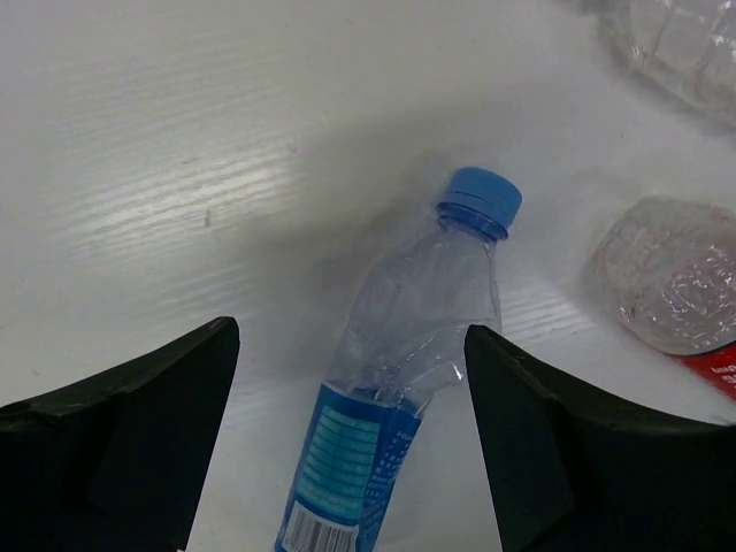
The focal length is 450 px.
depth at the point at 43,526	6.7 centimetres
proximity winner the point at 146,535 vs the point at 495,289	the point at 146,535
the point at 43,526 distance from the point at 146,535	3.0 centimetres
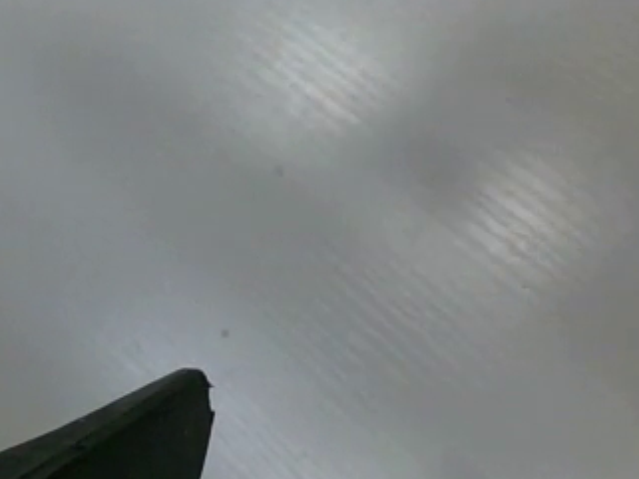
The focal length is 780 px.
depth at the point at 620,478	22.8 centimetres
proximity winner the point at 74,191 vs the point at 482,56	the point at 482,56
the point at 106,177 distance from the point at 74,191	1.5 centimetres
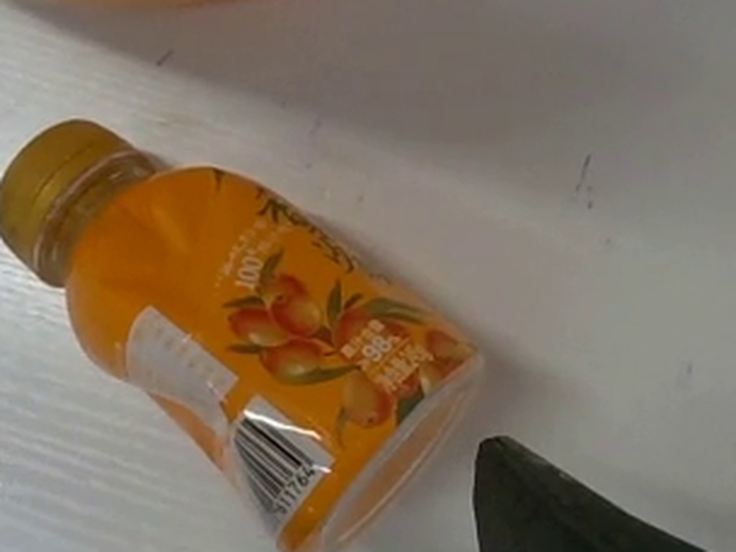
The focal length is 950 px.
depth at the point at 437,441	23.1 centimetres
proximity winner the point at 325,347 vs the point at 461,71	the point at 325,347
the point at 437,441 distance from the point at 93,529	9.6 centimetres
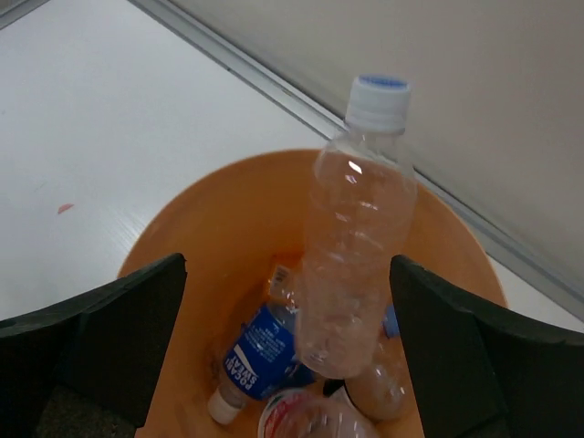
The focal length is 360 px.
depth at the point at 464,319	8.2 centimetres
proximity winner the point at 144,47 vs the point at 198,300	the point at 198,300
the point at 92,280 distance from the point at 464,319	47.7 centimetres
